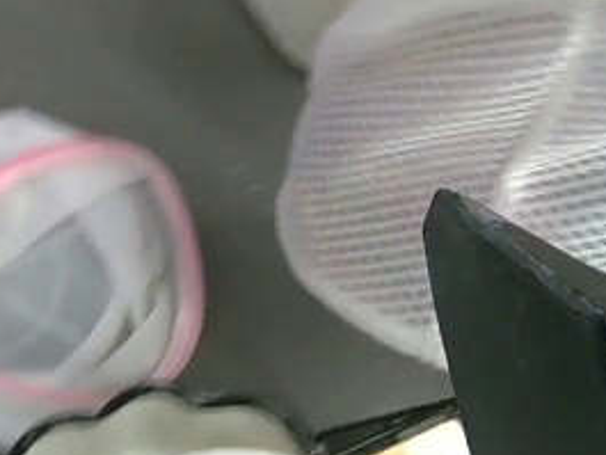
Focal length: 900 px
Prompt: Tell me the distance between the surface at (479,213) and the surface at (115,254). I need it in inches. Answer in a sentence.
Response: A string stretched from the surface at (479,213) to the surface at (115,254) would measure 14.1 inches.

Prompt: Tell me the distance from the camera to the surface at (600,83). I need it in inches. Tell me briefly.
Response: The depth at the surface at (600,83) is 10.1 inches.

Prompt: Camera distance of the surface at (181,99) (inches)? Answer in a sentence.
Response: Along the camera's viewing axis, the surface at (181,99) is 21.4 inches out.

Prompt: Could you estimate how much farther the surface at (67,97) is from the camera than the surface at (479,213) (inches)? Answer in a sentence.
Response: The depth gap between the surface at (479,213) and the farther surface at (67,97) is 15.1 inches.

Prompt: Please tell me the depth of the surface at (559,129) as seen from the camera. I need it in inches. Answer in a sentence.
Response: The surface at (559,129) lies at roughly 10.6 inches from the camera.

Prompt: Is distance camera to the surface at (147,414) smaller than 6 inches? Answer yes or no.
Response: no

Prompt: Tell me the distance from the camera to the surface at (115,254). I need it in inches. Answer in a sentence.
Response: The distance between the lens and the surface at (115,254) is 18.6 inches.

